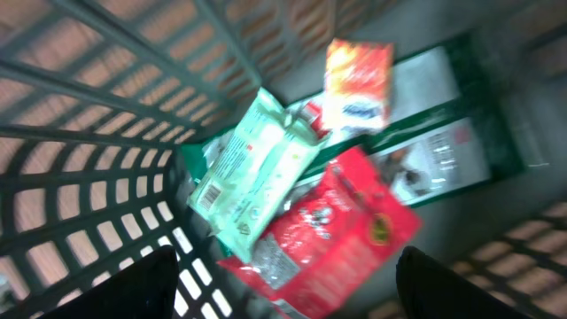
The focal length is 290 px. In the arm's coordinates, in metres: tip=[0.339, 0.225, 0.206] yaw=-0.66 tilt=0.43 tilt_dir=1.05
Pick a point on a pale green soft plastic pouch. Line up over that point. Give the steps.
Pale green soft plastic pouch: at (272, 149)
Where the gripper would land: (296, 190)
Offset right in the image ≈ -0.020 m
Offset up in the image ≈ 0.037 m
Image right, in the arm's axes = (cos(yaw), sin(yaw)) = (cos(-0.66), sin(-0.66)) = (0.790, -0.613)
Image up, in the arm's axes = (-sin(yaw), cos(yaw)) = (0.613, 0.790)
Move = offset right × image right + offset up × image up = -0.020 × (0.790, -0.613) + 0.037 × (0.613, 0.790) = (0.007, 0.041) m
Goal = tip + move = (0.339, 0.225) + (0.007, 0.041) = (0.346, 0.266) m
Distance to move = √(0.007² + 0.041²) = 0.042 m
Already lined up (within 0.02 m)? 0.042 ≥ 0.02, so no
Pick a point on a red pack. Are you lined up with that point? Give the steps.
Red pack: at (347, 225)
Where the gripper would land: (296, 190)
Offset right in the image ≈ 0.044 m
Offset up in the image ≈ -0.026 m
Image right, in the arm's axes = (cos(yaw), sin(yaw)) = (cos(-0.66), sin(-0.66)) = (0.790, -0.613)
Image up, in the arm's axes = (-sin(yaw), cos(yaw)) = (0.613, 0.790)
Move = offset right × image right + offset up × image up = 0.044 × (0.790, -0.613) + (-0.026) × (0.613, 0.790) = (0.019, -0.048) m
Goal = tip + move = (0.339, 0.225) + (0.019, -0.048) = (0.358, 0.177) m
Distance to move = √(0.019² + (-0.048)²) = 0.052 m
Lined up (within 0.02 m)? 0.052 ≥ 0.02, so no
